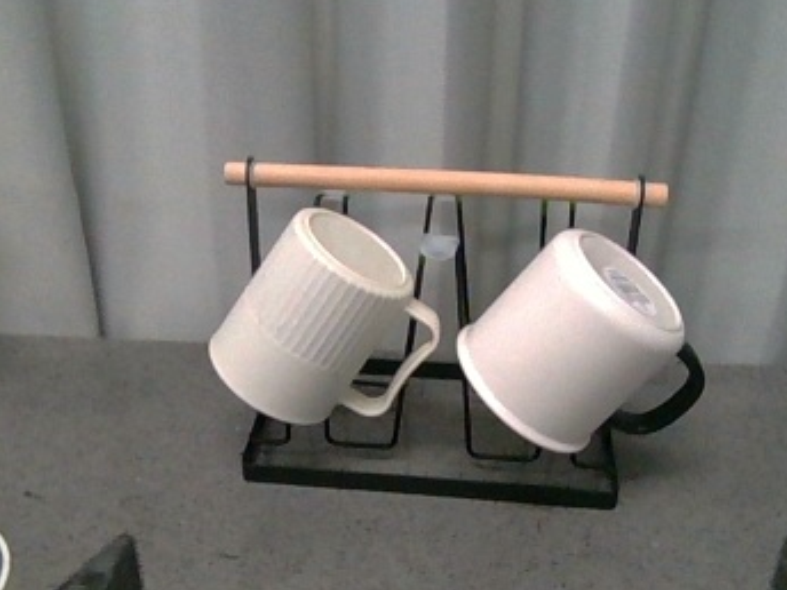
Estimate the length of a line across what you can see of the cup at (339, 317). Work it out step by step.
True size ≈ 11.3 cm
Edges: (272, 415), (388, 248)
Apparent size = √((388 - 272)² + (415 - 248)²) = 203 px
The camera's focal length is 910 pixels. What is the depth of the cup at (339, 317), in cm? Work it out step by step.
Distance from the camera = focal length × true size / apparent size = 910 × 11.3 / 203 = 50.7 cm
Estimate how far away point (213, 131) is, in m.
0.608
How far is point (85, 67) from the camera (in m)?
0.617
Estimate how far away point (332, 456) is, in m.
0.571
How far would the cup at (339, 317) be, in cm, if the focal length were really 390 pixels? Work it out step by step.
Distance from the camera = focal length × true size / apparent size = 390 × 11.3 / 203 = 21.7 cm
